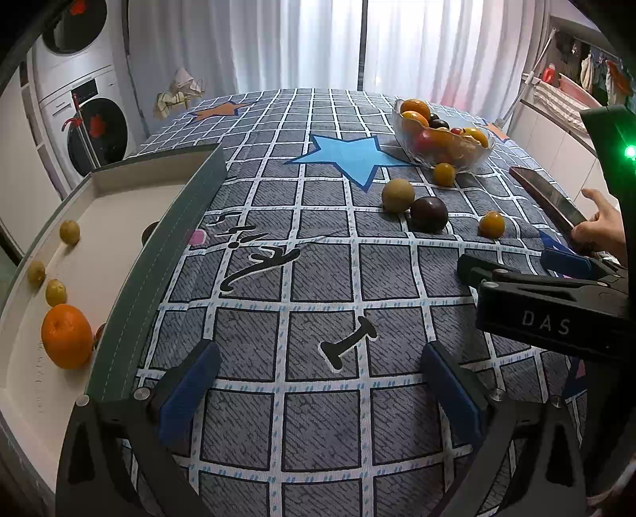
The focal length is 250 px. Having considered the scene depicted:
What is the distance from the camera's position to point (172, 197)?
191mm

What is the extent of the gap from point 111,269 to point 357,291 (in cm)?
18.2

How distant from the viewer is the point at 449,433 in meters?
0.086

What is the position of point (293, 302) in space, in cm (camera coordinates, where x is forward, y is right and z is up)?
(13.0, -1.4, -1.6)

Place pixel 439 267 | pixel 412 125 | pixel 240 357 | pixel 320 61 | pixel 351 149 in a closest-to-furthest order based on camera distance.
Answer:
1. pixel 240 357
2. pixel 439 267
3. pixel 412 125
4. pixel 351 149
5. pixel 320 61

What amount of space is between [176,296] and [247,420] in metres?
0.084

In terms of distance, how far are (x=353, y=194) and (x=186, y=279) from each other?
140mm

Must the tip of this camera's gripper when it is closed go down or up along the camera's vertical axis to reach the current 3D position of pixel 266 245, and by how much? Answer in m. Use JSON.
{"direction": "up", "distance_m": 0.051}

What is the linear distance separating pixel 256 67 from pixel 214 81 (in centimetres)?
30.2

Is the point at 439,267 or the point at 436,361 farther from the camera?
the point at 439,267

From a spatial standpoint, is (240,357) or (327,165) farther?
(327,165)

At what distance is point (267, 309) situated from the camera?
4.99 inches

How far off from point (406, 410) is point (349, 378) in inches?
1.24

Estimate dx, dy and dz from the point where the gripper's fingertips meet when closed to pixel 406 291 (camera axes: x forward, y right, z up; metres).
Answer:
(0.005, 0.050, 0.024)

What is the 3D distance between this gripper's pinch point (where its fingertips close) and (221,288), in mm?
62

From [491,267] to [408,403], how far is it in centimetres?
8.7

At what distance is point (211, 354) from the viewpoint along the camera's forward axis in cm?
9.8

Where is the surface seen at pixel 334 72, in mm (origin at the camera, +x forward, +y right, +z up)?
(1086, 83, 1170)

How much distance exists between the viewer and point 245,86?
1173 mm

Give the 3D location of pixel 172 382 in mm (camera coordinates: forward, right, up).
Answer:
(70, -53, -40)

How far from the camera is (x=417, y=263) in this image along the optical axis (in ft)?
0.484

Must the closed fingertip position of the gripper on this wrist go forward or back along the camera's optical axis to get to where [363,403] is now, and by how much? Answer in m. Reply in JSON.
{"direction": "back", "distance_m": 0.032}

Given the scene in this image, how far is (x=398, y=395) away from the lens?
0.100 meters

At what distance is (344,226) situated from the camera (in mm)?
166

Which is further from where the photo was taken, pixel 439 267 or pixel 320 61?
pixel 320 61

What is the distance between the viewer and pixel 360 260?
0.148m

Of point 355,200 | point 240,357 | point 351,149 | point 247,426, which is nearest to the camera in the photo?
point 247,426
